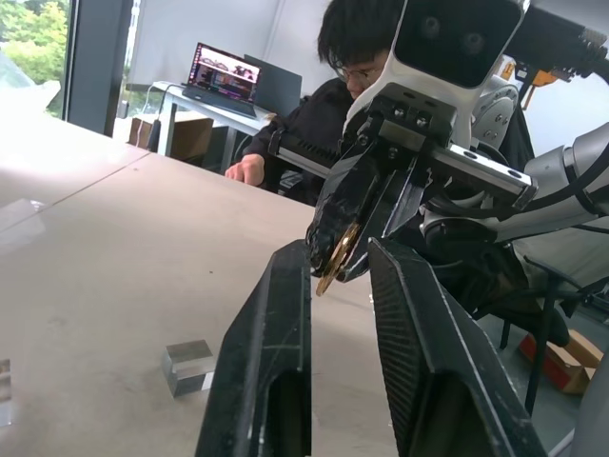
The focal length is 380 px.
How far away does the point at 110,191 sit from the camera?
17.83 inches

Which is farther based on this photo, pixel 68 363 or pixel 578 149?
pixel 578 149

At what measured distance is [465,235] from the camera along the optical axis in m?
0.330

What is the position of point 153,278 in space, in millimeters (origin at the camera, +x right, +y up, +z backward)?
(-135, -44, -337)

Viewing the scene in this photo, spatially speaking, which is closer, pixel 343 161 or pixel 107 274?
pixel 343 161

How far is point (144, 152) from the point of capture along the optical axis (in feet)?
1.965

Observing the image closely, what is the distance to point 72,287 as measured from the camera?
0.960 ft

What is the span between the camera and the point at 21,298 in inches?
10.42

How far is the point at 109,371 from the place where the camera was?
23.8cm

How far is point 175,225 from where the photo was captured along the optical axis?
1.434 feet

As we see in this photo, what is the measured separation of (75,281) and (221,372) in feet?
0.958

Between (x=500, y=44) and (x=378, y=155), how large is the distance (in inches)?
2.33

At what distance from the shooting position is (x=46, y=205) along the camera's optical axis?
0.382 meters

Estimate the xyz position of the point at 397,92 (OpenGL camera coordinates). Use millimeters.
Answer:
(39, 58, -161)

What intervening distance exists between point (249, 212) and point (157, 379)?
1.053 feet

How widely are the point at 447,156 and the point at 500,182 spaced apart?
26 millimetres

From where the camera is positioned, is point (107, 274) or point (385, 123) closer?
point (385, 123)

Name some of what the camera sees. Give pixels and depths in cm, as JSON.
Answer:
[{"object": "person", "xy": [315, 123], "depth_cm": 96.7}, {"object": "coin", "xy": [339, 260], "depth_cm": 11.7}]
